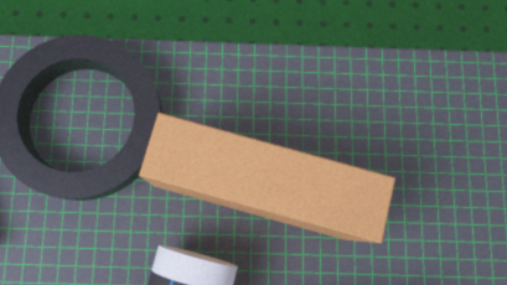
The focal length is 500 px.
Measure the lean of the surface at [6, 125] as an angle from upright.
about 90 deg
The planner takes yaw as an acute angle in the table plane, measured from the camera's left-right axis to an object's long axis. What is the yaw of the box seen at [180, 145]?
about 15 deg
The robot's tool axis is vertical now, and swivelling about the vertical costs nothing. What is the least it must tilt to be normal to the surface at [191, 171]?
about 0 deg
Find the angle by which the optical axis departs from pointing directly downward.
about 11 deg
